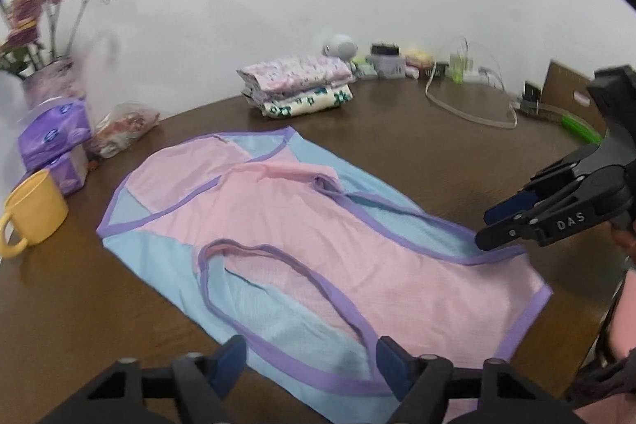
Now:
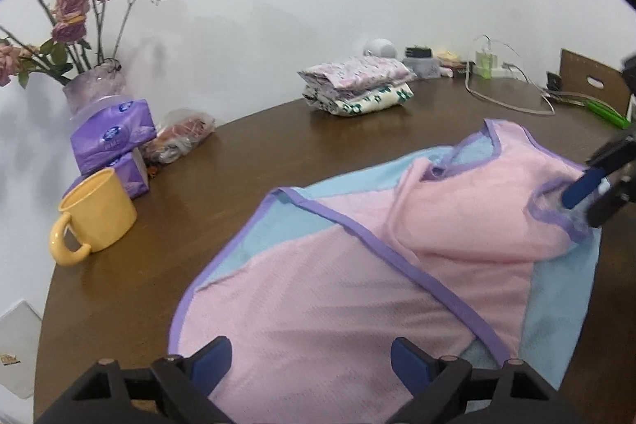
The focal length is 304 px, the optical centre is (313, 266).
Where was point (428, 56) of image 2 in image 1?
[395, 54]
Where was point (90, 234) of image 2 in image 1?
[27, 231]
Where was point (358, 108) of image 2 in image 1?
[287, 111]
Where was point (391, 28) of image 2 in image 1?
[357, 24]
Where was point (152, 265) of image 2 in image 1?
[64, 265]
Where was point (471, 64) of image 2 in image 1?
[443, 66]
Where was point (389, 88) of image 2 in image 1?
[325, 90]
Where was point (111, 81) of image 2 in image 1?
[61, 78]
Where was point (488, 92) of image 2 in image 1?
[448, 97]
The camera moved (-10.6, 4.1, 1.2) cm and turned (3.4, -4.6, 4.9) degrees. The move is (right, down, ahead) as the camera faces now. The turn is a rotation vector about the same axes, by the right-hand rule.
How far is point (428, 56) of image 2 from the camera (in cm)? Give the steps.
In image 1: (395, 54)
Lens distortion: too large to triangulate
Estimated depth ≈ 68.8 cm
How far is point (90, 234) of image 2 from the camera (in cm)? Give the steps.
In image 1: (27, 231)
Lens distortion: too large to triangulate
Estimated depth ≈ 30.2 cm
